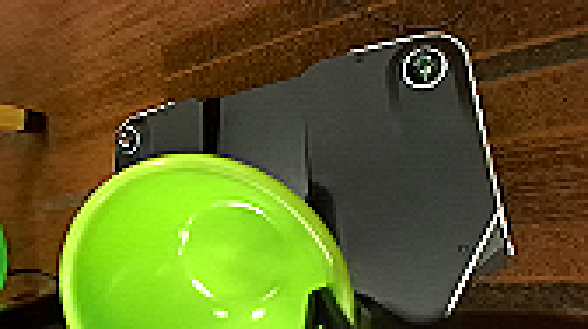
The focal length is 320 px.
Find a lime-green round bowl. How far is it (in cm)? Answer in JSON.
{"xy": [201, 250], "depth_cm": 16.5}
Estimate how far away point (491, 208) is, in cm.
36.2
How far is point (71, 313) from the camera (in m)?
0.136
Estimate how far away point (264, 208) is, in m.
0.160
